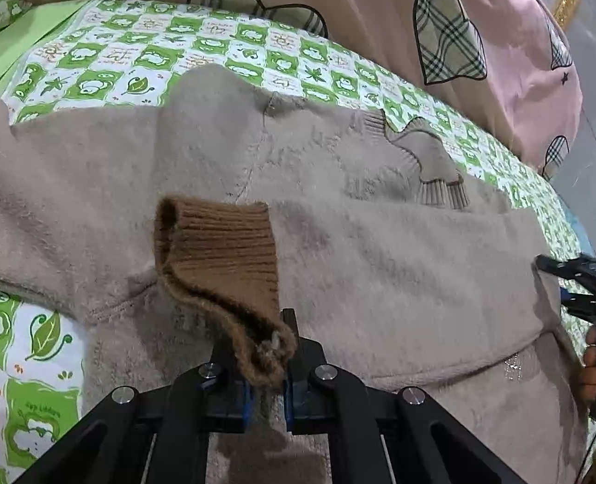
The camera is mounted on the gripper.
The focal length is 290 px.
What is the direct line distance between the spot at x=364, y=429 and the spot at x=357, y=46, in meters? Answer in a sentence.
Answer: In the real scene, the spot at x=364, y=429 and the spot at x=357, y=46 are separated by 0.457 meters, point to point.
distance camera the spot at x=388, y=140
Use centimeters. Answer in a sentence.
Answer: The z-distance from the camera to the spot at x=388, y=140 is 25.5 centimeters.
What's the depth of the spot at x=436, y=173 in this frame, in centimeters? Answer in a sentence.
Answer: The estimated depth of the spot at x=436, y=173 from the camera is 25.3 centimeters.
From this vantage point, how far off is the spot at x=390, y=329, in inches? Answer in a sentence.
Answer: The spot at x=390, y=329 has a depth from the camera of 6.1 inches.
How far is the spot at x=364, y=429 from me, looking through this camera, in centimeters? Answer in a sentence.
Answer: The range from the camera to the spot at x=364, y=429 is 5.8 centimeters.
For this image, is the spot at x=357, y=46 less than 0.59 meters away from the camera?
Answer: yes
